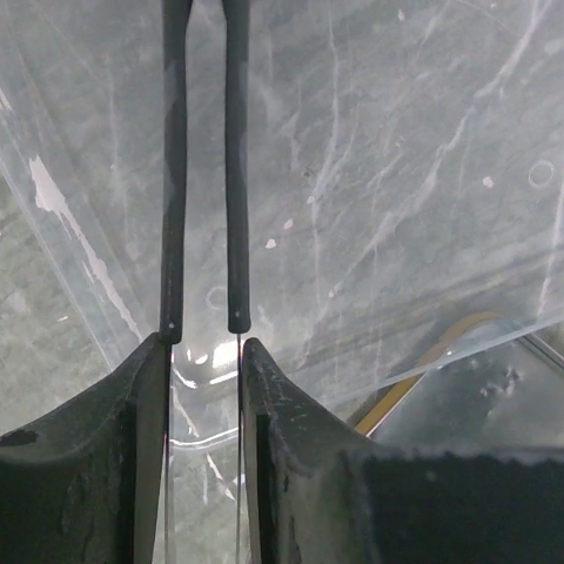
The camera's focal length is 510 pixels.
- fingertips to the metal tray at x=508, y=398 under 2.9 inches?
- no
